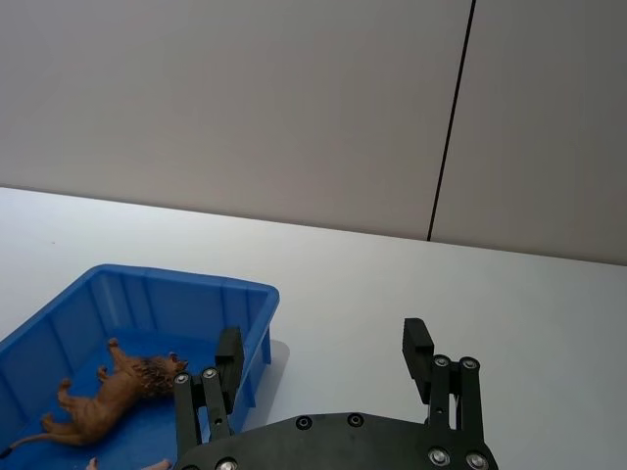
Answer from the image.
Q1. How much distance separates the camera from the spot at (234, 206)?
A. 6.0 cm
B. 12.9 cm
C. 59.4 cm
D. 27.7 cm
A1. C

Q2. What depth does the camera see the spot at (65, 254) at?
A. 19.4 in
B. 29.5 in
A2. A

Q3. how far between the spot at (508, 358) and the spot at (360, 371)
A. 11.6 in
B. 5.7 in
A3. B

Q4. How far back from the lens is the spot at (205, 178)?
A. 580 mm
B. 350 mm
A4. A

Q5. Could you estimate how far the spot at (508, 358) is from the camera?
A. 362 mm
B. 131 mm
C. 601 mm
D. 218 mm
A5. A

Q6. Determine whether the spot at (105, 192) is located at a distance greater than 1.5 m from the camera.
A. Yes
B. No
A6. B

